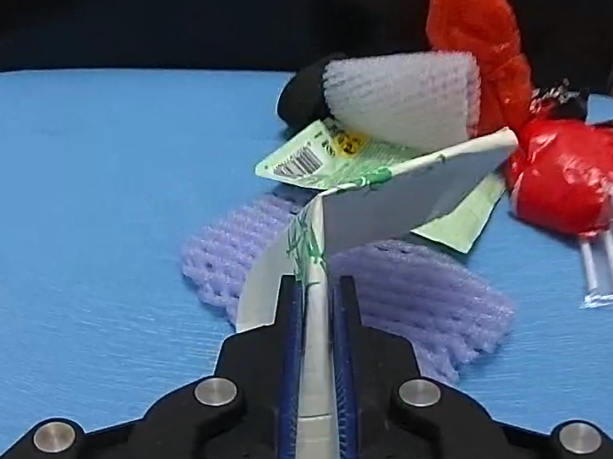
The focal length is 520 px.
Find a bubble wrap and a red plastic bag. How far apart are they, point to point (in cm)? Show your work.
Bubble wrap: pixel (419, 100), depth ≈ 24.9 cm
Red plastic bag: pixel (471, 15), depth ≈ 26.9 cm
Offset across the image ≈ 6.1 cm
Depth offset = 26.9 - 24.9 = 2.0 cm
Distance = √(offset across the image² + depth offset²) = √(6.1² + 2.0²) = 6.4 cm
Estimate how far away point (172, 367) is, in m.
0.200
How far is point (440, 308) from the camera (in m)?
0.211
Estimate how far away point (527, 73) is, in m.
0.287
